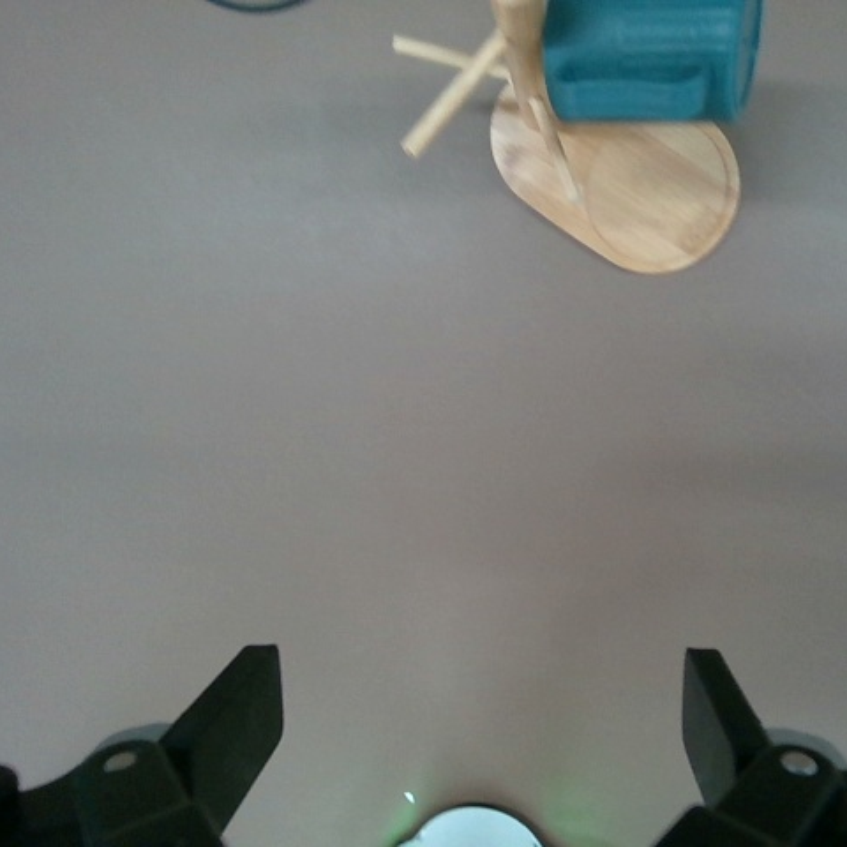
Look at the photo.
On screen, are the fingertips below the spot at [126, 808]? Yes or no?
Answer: no
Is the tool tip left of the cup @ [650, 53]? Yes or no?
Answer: yes
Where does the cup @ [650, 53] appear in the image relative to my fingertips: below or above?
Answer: above
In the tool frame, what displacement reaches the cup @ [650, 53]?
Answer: right by 74 millimeters, up by 237 millimeters, forward by 201 millimeters
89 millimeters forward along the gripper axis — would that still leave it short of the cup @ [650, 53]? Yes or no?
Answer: yes
